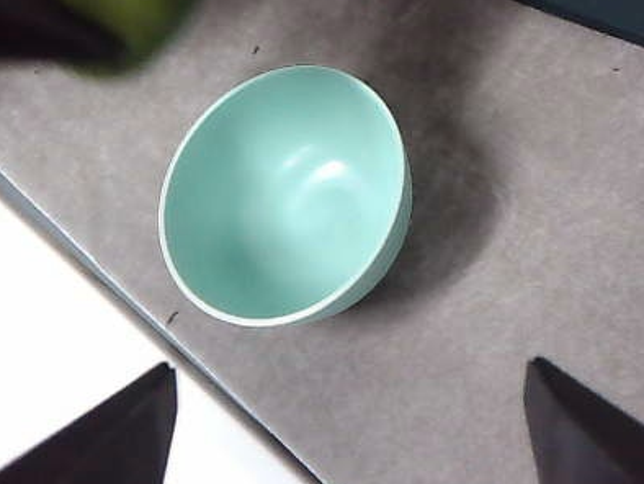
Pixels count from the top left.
What's the camera depth reading for the empty bowl located at column 288, row 193? 0.377m
Which of the spot at pixel column 370, row 282 and the spot at pixel column 254, row 40 is the camera farther from? The spot at pixel column 254, row 40
The empty bowl located at column 288, row 193 and the spot at pixel column 607, row 59: distance? 0.166m
Which is farther from the spot the photo was taken from, the spot at pixel column 154, row 283 or the spot at pixel column 219, row 278? The spot at pixel column 154, row 283
